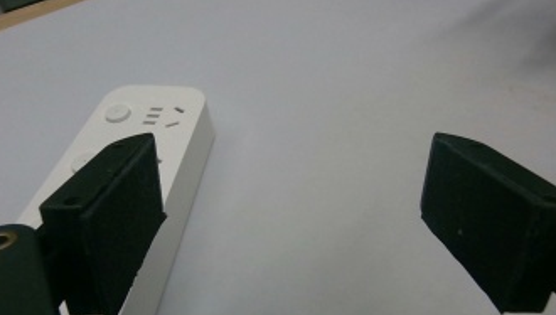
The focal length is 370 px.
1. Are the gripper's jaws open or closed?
Open
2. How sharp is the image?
The image is somewhat soft and grainy, with muted detail.
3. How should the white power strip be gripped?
By its long sides
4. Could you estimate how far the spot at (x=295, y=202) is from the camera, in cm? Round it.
21 cm
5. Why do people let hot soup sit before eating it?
They let it cool so that it doesn't burn their mouth.
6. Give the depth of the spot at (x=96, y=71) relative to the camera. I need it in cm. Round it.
31 cm
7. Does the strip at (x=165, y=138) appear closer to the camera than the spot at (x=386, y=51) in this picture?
Yes
